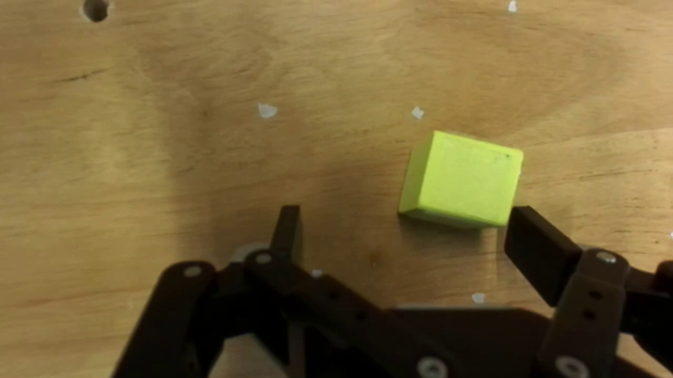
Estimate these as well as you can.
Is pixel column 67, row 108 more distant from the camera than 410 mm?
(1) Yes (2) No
2
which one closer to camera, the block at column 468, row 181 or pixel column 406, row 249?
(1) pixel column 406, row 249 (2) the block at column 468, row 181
2
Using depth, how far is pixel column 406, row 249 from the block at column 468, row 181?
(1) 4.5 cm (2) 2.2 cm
1
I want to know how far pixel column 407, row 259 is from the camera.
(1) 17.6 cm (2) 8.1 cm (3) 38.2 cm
1
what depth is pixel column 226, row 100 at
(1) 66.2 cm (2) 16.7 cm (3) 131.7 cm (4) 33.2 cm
2
